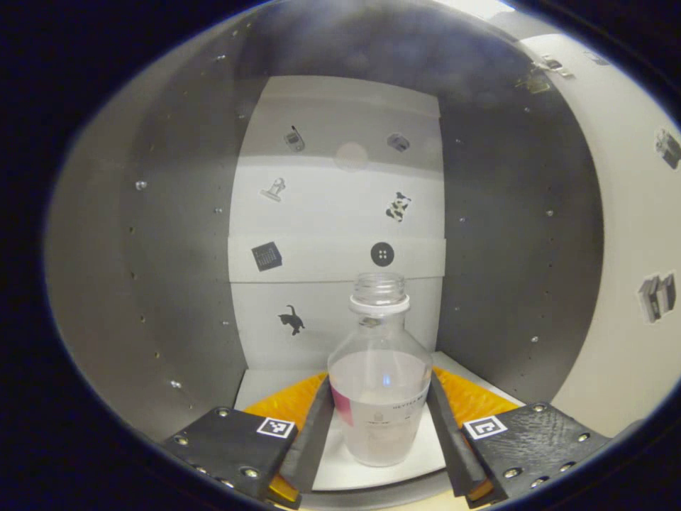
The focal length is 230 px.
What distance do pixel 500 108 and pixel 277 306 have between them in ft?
1.58

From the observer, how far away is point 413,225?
0.36m

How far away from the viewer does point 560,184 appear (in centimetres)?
13.9

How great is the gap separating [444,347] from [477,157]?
1.268 ft

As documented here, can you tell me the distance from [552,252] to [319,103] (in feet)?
1.49

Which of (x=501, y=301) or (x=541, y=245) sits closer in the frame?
(x=541, y=245)

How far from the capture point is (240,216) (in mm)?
320

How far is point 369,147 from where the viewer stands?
352mm

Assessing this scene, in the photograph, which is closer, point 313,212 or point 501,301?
point 501,301

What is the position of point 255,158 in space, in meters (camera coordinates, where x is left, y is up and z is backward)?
(0.147, 0.177, -0.322)

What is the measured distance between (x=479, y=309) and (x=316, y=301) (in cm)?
24.9

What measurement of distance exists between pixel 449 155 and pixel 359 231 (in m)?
0.24

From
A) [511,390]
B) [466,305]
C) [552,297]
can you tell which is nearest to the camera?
[552,297]

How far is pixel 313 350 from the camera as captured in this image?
1.118 ft

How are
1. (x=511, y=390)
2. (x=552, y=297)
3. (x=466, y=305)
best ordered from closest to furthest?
(x=552, y=297)
(x=511, y=390)
(x=466, y=305)

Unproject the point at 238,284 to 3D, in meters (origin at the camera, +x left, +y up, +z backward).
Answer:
(0.158, -0.048, -0.320)

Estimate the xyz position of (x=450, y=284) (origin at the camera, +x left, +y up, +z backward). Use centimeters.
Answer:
(-19.0, -5.9, -35.6)

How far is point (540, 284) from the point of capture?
0.572 feet

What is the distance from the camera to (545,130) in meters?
0.14

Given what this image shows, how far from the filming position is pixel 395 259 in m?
0.36

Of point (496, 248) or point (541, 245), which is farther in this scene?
point (496, 248)

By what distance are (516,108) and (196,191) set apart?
41.6 centimetres

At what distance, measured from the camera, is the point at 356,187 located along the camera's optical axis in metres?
0.35
